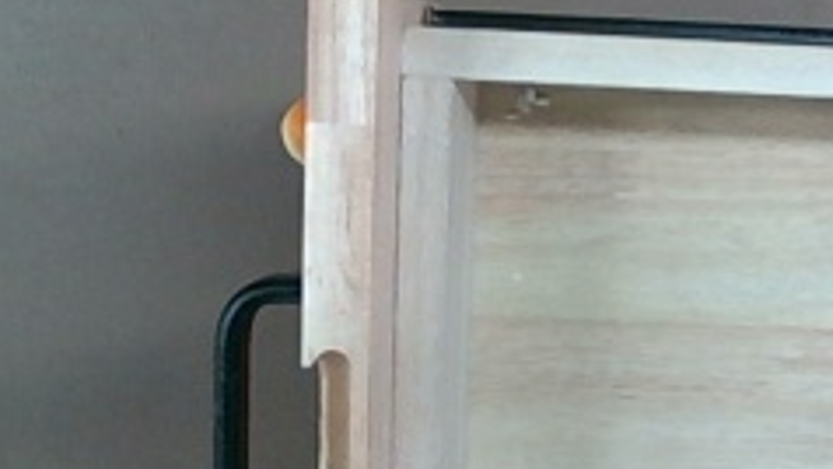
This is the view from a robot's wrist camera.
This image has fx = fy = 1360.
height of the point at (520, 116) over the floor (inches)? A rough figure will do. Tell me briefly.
It's 8 in up.
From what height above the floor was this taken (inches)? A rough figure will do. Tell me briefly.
The camera is at 25 in.
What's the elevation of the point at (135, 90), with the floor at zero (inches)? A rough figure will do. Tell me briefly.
It's 0 in up.
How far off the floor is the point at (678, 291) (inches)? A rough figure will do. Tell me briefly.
Its height is 8 in.
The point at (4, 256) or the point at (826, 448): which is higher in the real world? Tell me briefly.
It's the point at (826, 448).
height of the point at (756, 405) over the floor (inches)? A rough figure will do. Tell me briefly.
It's 8 in up.
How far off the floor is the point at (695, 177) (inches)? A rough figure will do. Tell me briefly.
Its height is 8 in.
